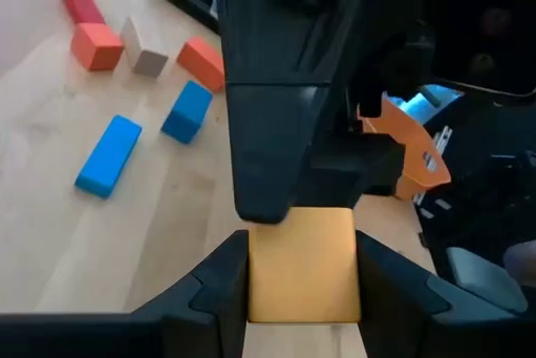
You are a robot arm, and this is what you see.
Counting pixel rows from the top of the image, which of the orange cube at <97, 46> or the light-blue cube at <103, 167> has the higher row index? The light-blue cube.
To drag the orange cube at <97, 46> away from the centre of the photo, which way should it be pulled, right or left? Left.
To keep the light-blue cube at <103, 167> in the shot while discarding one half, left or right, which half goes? Right.
